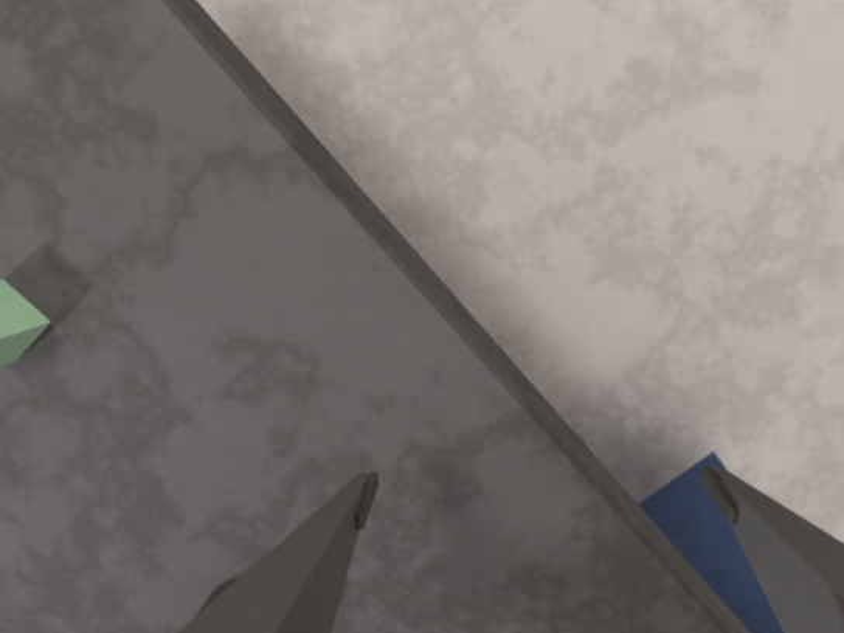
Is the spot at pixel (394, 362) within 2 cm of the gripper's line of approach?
no
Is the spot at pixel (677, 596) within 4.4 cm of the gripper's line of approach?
no
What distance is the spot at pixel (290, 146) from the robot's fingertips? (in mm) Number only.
128
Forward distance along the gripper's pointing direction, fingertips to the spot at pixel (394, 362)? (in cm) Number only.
5.6
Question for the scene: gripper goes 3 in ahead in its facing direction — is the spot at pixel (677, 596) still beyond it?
no
